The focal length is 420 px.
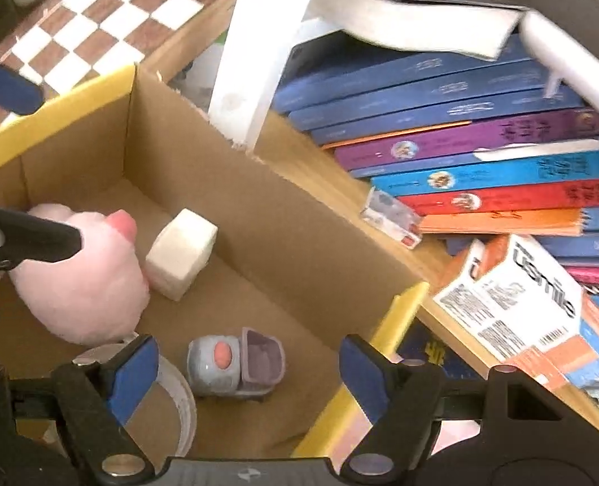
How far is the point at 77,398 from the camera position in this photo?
0.070 m

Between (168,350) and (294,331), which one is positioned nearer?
(168,350)

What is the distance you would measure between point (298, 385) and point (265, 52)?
23.0 centimetres

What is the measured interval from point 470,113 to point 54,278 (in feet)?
0.987

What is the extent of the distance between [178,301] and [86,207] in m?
0.110

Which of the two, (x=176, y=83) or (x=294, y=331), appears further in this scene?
(x=176, y=83)

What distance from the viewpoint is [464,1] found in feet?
0.679

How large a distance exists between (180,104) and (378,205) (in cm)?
18.1

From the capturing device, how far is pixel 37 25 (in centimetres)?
27.8

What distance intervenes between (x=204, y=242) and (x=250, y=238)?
0.032 metres

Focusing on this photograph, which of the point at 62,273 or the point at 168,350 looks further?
the point at 168,350

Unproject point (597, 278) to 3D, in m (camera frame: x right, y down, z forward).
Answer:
(0.250, 0.029, 0.286)

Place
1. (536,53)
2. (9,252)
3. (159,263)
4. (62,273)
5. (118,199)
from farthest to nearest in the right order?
1. (118,199)
2. (159,263)
3. (62,273)
4. (536,53)
5. (9,252)

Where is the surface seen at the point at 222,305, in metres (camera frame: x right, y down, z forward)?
(-0.057, 0.047, 0.307)

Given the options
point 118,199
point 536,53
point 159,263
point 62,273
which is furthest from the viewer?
point 118,199

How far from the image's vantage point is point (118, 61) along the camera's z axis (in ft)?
0.883

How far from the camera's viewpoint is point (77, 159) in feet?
0.861

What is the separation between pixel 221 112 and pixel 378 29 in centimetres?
13.0

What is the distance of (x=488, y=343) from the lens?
32.1cm

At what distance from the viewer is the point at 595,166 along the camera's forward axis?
0.820ft

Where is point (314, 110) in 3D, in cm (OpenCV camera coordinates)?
(1.5, -11.7, 36.2)

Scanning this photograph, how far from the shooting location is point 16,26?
29.7cm

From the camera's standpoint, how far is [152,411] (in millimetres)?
244
